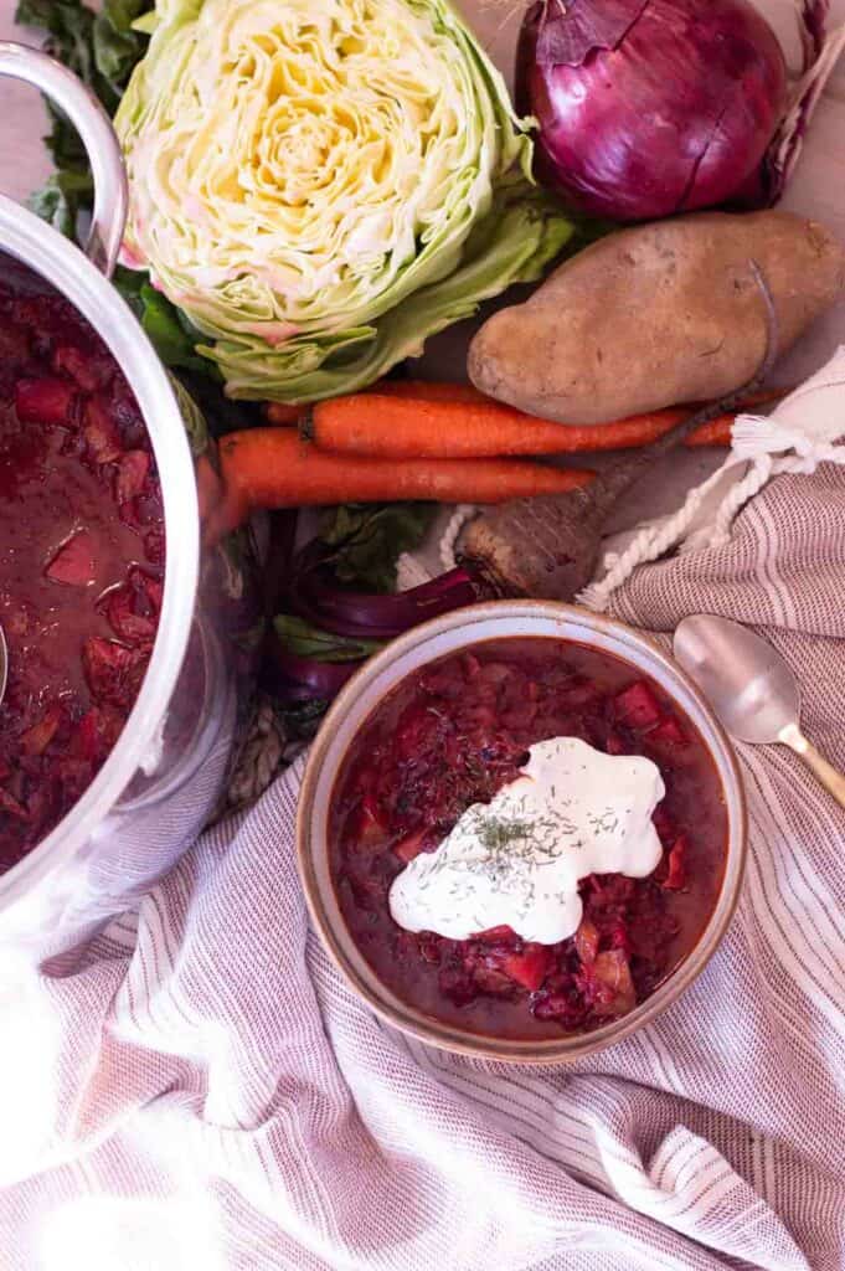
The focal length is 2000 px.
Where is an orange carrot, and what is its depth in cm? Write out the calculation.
Pixel: (479, 427)
Opposite edges: (300, 427), (764, 401)
Span in the image = √((764 − 300)² + (427 − 401)²) = 465 px
Actual span ≈ 16.2 cm
Depth = focal length × actual span ÷ span in the image = 2000 × 16.2 ÷ 465 = 69.7 cm
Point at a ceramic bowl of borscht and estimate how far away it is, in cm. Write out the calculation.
Pixel: (523, 833)
Opposite edges: (504, 1058), (537, 603)
Span in the image = √((537 − 504)² + (1058 − 603)²) = 456 px
Actual span ≈ 13.9 cm
Depth = focal length × actual span ÷ span in the image = 2000 × 13.9 ÷ 456 = 61.0 cm
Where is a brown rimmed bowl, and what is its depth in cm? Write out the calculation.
Pixel: (361, 710)
Opposite edges: (475, 1054), (525, 600)
Span in the image = √((525 − 475)² + (1054 − 600)²) = 457 px
Actual span ≈ 13.9 cm
Depth = focal length × actual span ÷ span in the image = 2000 × 13.9 ÷ 457 = 60.8 cm
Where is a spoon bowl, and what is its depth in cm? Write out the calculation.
Pixel: (738, 678)
Opposite edges: (686, 618), (784, 727)
Span in the image = √((784 − 686)² + (727 − 618)²) = 147 px
Actual span ≈ 4.8 cm
Depth = focal length × actual span ÷ span in the image = 2000 × 4.8 ÷ 147 = 65.3 cm
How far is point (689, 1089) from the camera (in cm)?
63.7
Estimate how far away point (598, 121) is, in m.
0.629
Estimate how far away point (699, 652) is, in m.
0.654
